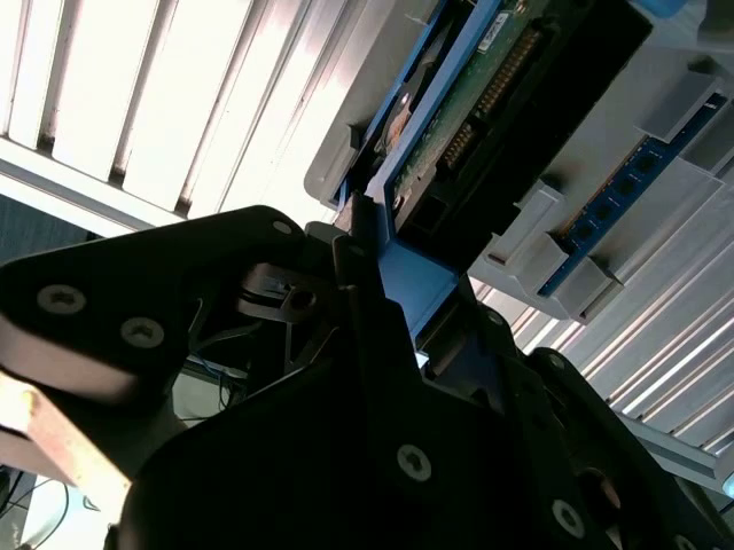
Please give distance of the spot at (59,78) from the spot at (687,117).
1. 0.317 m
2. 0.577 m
1
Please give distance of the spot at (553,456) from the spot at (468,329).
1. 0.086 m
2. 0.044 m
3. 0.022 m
2
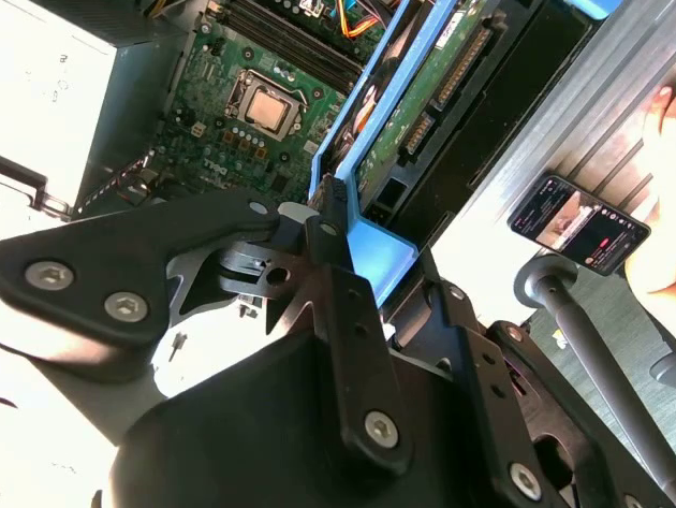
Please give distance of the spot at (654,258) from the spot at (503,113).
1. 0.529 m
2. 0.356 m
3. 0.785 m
1
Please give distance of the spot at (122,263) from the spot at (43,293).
0.014 m
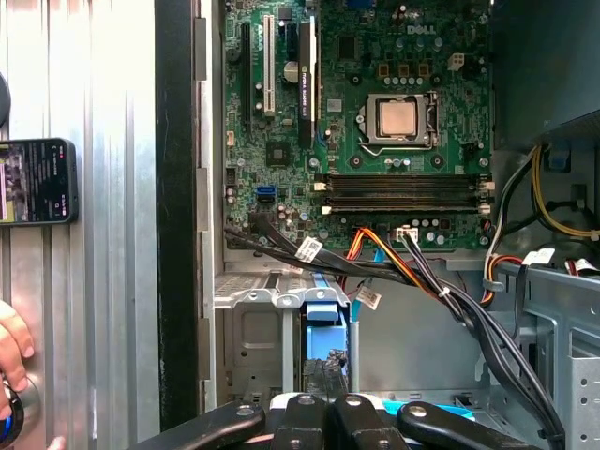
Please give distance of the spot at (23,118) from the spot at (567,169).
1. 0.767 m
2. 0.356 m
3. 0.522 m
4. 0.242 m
3
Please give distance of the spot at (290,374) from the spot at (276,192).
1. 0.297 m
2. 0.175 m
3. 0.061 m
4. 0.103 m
2
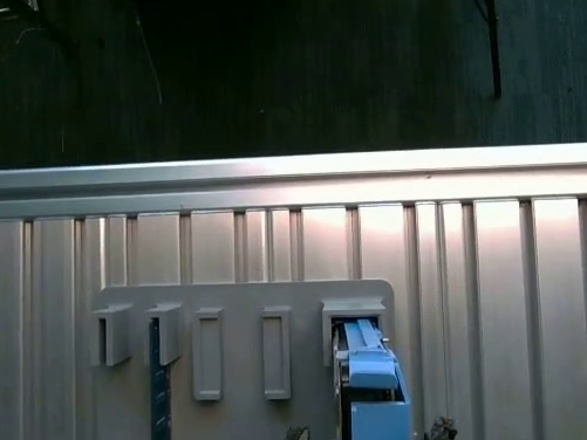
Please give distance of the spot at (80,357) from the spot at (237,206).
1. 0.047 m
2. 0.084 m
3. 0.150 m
3
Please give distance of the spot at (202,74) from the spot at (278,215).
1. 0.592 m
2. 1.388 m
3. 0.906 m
3
